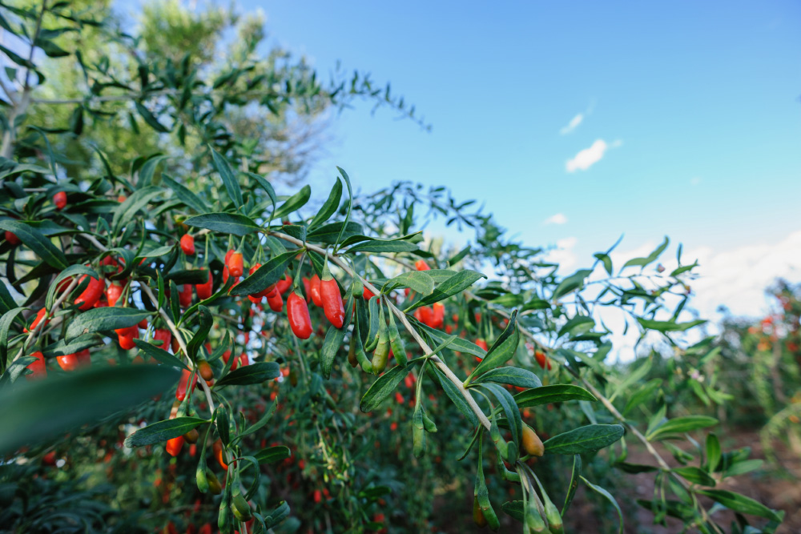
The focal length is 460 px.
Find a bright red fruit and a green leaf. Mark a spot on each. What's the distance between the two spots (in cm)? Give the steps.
Bright red fruit: pixel (299, 315), depth ≈ 19.2 cm
Green leaf: pixel (104, 320), depth ≈ 17.6 cm
Gap in the image plane ≈ 7.1 cm
Depth gap = 19.2 − 17.6 = 1.6 cm
Straight-line distance = √(gap in the image plane² + depth gap²) = √(7.1² + 1.6²) = 7.3 cm
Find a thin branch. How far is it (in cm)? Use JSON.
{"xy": [401, 319], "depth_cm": 16.5}
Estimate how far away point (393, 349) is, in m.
0.156
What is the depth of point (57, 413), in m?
0.072
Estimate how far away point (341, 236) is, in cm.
19.0
